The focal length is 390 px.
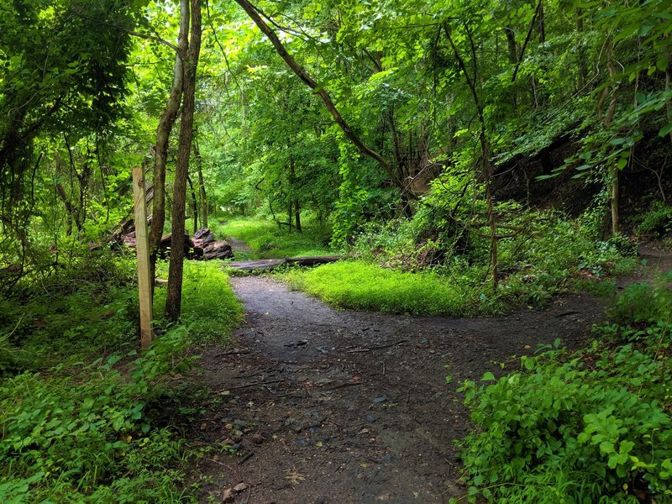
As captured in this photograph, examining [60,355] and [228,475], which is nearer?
[228,475]

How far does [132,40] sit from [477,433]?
7.37 meters

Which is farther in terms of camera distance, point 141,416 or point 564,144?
point 564,144

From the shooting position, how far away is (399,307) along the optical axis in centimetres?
734

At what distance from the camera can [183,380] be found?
4.26 metres

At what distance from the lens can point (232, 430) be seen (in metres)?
3.52

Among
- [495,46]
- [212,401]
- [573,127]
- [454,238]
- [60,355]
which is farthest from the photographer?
[495,46]

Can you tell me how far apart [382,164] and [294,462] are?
5545 millimetres

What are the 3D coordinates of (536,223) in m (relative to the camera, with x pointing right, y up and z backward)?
(4.29, 0.60, -8.33)

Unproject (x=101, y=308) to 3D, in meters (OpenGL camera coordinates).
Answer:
(-3.60, -0.87, -5.96)

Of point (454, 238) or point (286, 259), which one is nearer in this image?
point (454, 238)

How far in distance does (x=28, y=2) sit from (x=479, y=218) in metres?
8.52

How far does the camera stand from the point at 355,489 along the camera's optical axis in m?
2.83

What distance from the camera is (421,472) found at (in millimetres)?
2971

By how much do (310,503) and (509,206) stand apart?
27.2 ft

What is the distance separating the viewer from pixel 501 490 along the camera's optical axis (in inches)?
97.0

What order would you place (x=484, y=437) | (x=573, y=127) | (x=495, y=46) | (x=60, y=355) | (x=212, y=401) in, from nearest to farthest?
(x=484, y=437) < (x=212, y=401) < (x=60, y=355) < (x=573, y=127) < (x=495, y=46)

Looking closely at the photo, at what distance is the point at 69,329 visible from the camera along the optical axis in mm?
5277

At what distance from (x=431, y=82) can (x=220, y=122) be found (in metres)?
5.94

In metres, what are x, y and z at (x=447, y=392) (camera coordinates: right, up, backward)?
(1.22, -1.54, -4.25)

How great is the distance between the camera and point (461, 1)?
5.68m

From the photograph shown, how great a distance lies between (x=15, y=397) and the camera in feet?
10.8

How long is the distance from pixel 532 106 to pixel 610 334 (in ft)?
26.0
